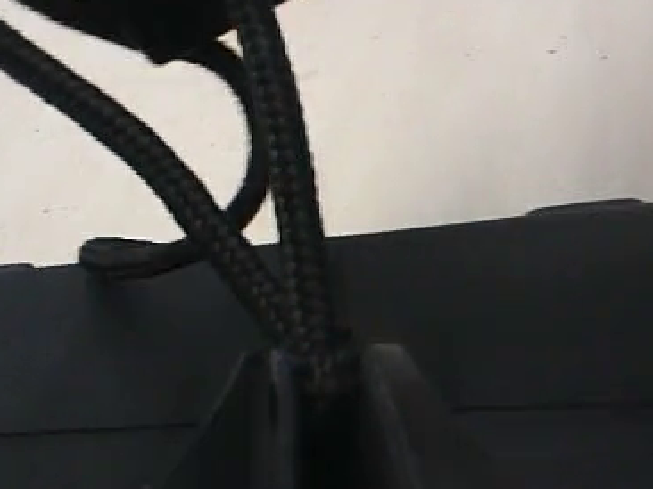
<question>What's the front-to-back distance from pixel (632, 284) to pixel (479, 170), relative to the camera?</question>
<answer>5.5 inches, approximately.</answer>
<question>What distance is pixel (330, 216) from the camera at?</question>
<answer>Looks like 12.8 inches.</answer>
<question>Tell me how far into the scene pixel (587, 220) sits, measured from the camera.</question>
<answer>Looks like 7.9 inches.</answer>
<question>Is it the case that pixel (15, 388) lies farther from the camera than pixel (461, 373)?</question>
<answer>Yes</answer>
<question>Determine the distance from pixel (632, 284) to pixel (461, 373).</question>
<answer>Best guess: 1.6 inches.</answer>
<question>At what distance from the camera does pixel (116, 482) appear?</question>
<answer>Roughly 7.2 inches.</answer>
